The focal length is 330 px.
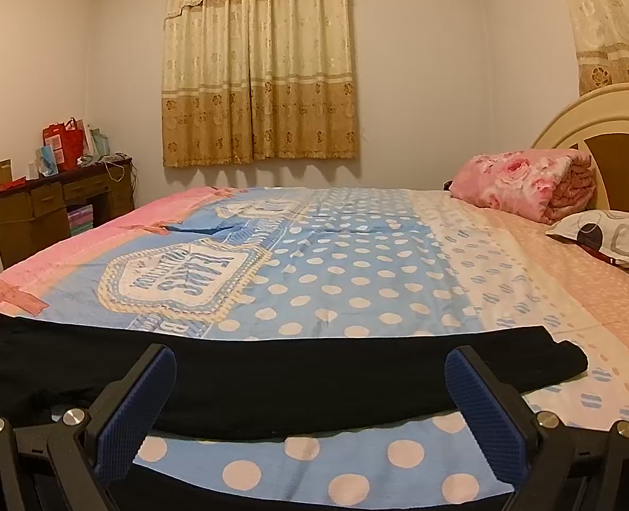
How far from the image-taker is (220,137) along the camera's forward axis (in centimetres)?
240.6

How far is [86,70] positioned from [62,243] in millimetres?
2961

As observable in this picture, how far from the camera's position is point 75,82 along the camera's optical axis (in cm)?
225.0

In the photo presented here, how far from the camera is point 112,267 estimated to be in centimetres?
63.3

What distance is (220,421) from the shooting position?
28.1 cm

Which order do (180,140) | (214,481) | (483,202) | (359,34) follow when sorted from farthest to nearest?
(180,140), (359,34), (483,202), (214,481)

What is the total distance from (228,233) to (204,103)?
198.4 cm

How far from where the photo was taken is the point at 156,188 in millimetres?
2685

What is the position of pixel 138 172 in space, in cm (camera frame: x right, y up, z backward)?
(-163.6, 77.0, -264.9)

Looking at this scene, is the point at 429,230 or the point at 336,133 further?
the point at 336,133

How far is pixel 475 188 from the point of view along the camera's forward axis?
1.249m

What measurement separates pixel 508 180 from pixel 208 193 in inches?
50.88

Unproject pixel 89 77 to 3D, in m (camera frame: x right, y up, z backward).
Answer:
(-2.297, 1.821, -2.371)

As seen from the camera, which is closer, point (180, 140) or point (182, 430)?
point (182, 430)

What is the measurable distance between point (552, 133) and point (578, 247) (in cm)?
103.9

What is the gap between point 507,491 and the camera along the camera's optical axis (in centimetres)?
18.2

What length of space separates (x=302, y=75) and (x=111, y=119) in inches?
75.07

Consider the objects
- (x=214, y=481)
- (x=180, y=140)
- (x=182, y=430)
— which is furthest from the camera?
(x=180, y=140)

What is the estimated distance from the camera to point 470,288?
1.777 feet

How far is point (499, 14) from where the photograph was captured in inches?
65.02

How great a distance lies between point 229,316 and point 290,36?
2.401 m

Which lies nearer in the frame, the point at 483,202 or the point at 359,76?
the point at 483,202

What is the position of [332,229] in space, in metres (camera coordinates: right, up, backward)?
(0.049, 0.072, -0.904)
